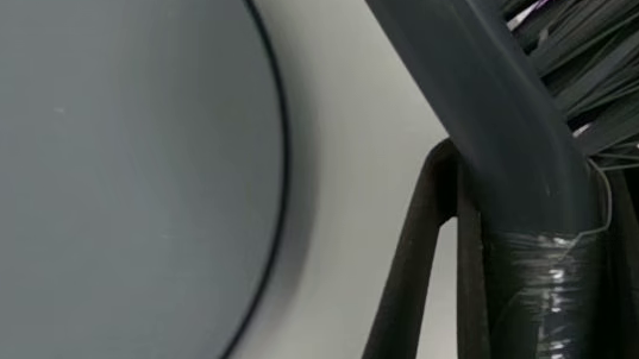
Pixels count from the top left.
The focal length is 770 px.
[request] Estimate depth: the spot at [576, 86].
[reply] 0.101 m.
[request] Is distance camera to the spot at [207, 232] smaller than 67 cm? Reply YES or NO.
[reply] YES.
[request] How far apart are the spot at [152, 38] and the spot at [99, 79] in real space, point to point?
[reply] 0.025 m.
